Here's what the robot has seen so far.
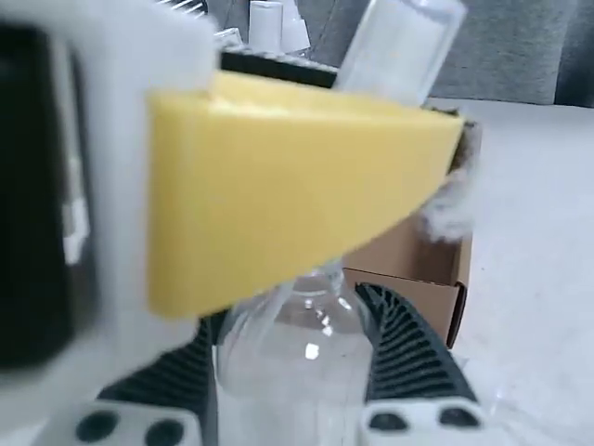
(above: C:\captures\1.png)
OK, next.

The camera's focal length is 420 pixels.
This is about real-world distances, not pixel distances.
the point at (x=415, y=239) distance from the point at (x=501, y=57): 21.3 cm
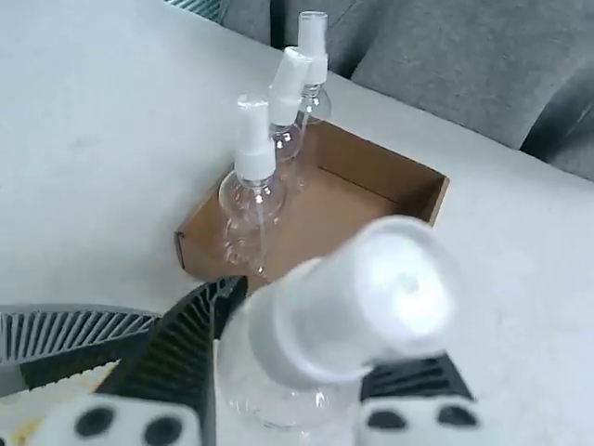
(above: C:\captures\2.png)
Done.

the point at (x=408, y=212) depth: 38.0 cm
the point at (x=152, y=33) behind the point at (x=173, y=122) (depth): 8.0 cm
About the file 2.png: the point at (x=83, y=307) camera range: 16.0 cm
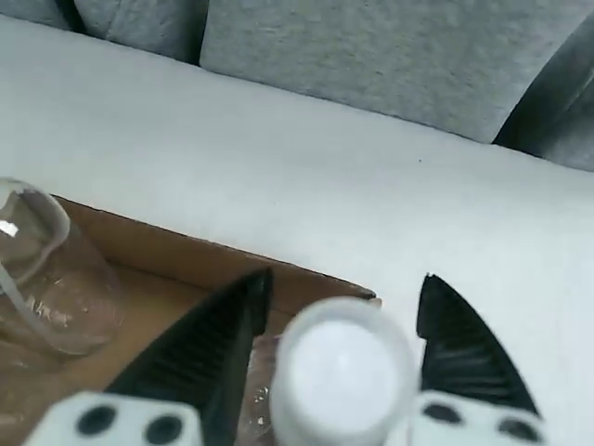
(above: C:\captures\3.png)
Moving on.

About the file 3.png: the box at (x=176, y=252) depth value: 18.4 cm
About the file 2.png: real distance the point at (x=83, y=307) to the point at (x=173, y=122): 28.9 cm
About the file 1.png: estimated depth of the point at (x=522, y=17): 35.0 cm
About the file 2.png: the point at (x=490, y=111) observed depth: 42.3 cm
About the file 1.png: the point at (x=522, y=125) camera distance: 38.0 cm
